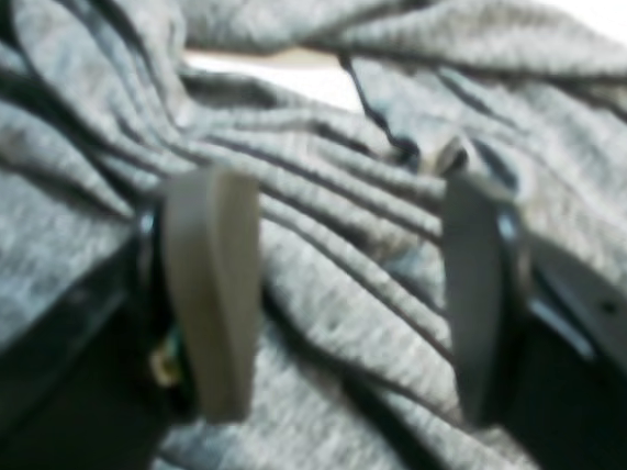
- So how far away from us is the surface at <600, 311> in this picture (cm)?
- Close to 7.5 centimeters.
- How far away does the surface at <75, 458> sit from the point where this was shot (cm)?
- Close to 7.1 centimeters.
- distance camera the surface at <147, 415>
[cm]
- Somewhere near 8.8 centimeters.
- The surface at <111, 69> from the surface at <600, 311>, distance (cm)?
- Roughly 17.1 centimeters in a straight line.
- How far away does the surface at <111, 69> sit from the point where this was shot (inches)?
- Its depth is about 7.8 inches.
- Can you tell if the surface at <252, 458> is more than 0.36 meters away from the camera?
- no
